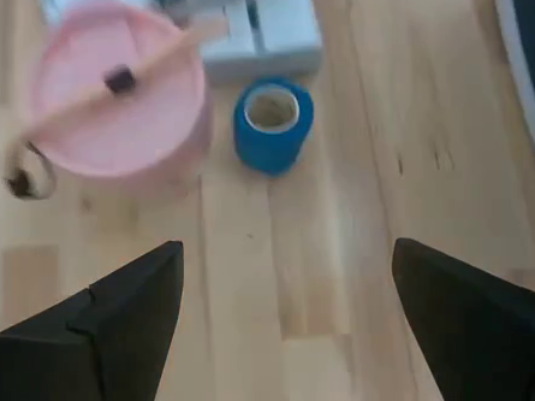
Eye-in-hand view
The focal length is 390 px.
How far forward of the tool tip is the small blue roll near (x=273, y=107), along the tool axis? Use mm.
Along where the gripper points, the separation between its tips and the small blue roll near (x=273, y=107) is 129 mm.

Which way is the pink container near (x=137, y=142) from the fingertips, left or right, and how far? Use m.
The horizontal offset in the image from the tool tip to the pink container near (x=137, y=142) is 0.062 m left.

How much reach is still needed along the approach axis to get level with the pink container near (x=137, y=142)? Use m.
Looking down the gripper's axis, the fingertips are behind the pink container near (x=137, y=142) by 0.075 m.

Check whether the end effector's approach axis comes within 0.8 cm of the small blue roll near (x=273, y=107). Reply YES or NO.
NO

